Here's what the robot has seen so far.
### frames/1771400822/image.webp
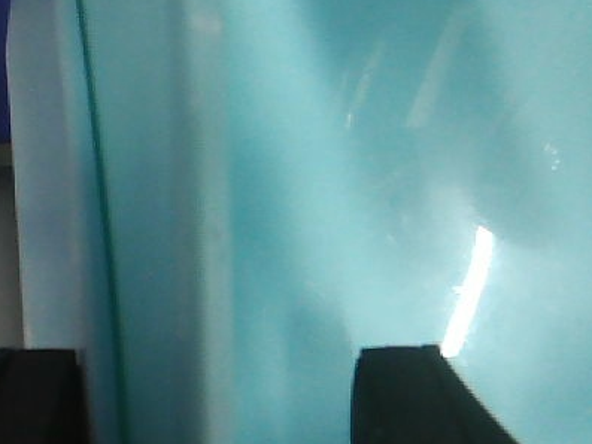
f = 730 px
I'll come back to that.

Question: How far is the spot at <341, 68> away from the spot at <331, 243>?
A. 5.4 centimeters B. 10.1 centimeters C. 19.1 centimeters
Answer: A. 5.4 centimeters

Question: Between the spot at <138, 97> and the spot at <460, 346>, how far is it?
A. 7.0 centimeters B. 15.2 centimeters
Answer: B. 15.2 centimeters

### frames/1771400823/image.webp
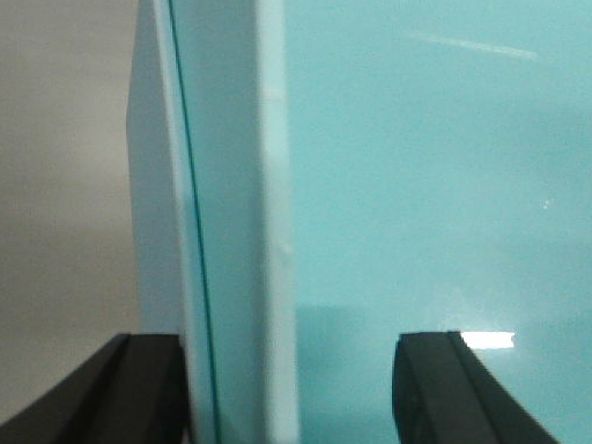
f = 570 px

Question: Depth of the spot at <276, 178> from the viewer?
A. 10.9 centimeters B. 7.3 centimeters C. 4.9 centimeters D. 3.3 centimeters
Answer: B. 7.3 centimeters

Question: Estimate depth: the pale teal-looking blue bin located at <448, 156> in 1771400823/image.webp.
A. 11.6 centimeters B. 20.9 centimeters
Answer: B. 20.9 centimeters

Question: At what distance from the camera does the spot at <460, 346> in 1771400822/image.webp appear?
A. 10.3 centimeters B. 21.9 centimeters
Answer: B. 21.9 centimeters

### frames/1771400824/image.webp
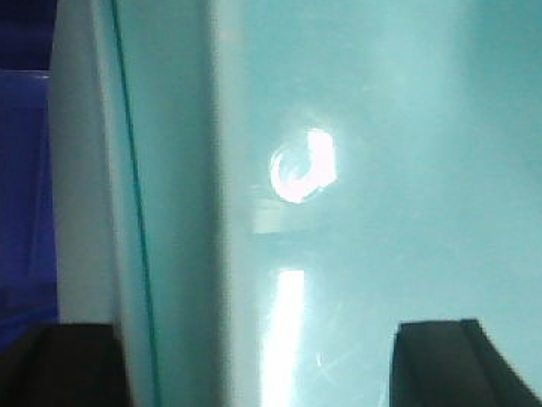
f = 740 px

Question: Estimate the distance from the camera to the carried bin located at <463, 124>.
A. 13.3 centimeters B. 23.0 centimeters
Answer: B. 23.0 centimeters

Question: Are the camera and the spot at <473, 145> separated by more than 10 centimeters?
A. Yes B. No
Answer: A. Yes

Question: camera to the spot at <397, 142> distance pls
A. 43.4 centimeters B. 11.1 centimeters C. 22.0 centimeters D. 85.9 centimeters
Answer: C. 22.0 centimeters

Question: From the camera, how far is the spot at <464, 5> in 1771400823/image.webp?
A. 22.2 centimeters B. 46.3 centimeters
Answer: A. 22.2 centimeters

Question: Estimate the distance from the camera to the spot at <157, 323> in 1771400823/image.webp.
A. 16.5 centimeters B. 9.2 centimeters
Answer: A. 16.5 centimeters

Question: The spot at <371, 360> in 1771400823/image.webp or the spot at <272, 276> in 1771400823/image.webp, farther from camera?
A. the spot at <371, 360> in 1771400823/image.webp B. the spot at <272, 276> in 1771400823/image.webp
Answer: A. the spot at <371, 360> in 1771400823/image.webp

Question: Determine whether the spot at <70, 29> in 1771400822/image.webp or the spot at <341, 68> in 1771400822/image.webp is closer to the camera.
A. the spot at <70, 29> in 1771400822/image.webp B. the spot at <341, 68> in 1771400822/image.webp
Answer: A. the spot at <70, 29> in 1771400822/image.webp

